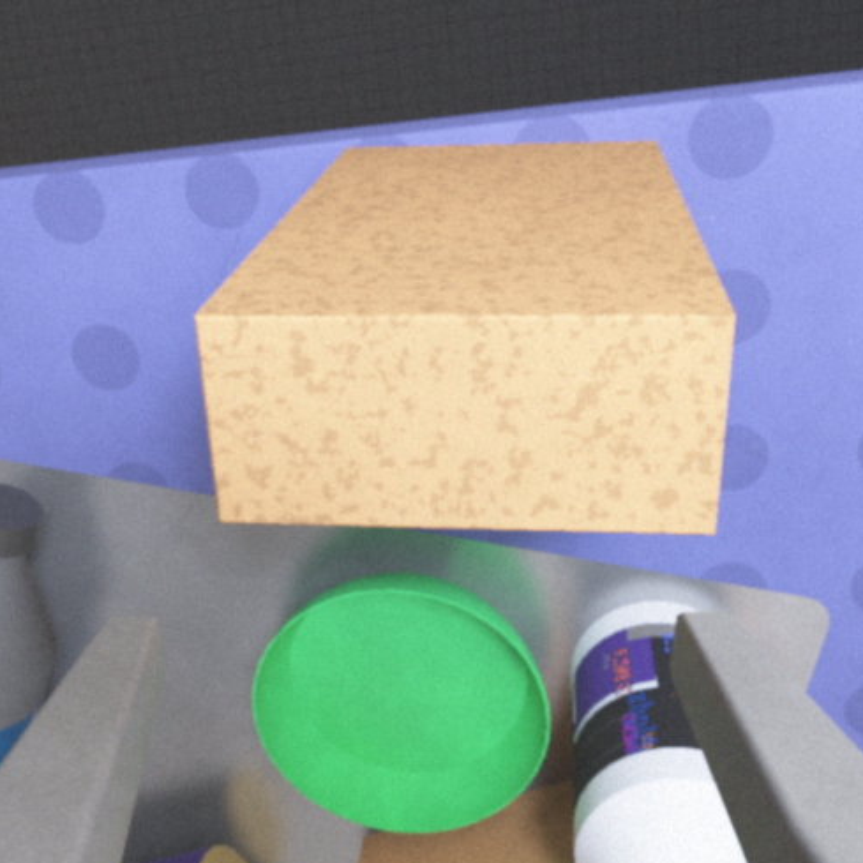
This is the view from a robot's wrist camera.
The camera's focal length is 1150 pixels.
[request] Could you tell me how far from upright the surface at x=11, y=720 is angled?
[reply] About 30 deg.
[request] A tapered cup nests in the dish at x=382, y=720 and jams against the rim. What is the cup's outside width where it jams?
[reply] About 115 mm.
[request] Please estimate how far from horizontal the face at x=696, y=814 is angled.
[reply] About 56 deg.
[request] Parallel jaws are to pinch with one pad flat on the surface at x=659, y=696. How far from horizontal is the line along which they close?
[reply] About 0 deg.
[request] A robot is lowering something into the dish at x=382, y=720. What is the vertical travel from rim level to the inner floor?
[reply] About 27 mm.
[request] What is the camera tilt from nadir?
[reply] About 24 deg.
